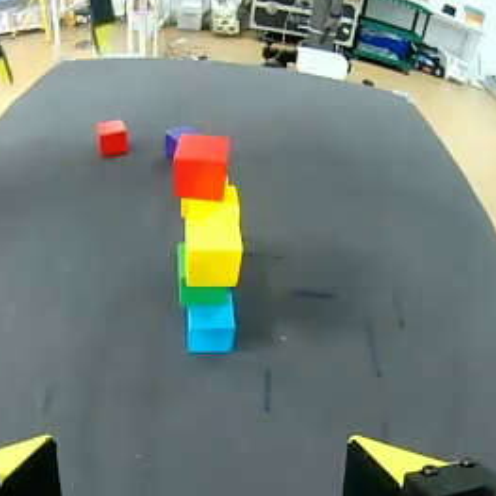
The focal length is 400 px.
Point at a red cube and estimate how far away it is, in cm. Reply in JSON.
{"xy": [200, 157], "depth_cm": 21.6}
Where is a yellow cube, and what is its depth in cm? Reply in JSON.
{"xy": [214, 236], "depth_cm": 21.8}
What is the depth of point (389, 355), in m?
0.281
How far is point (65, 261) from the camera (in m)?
0.317
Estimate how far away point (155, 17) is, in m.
2.177
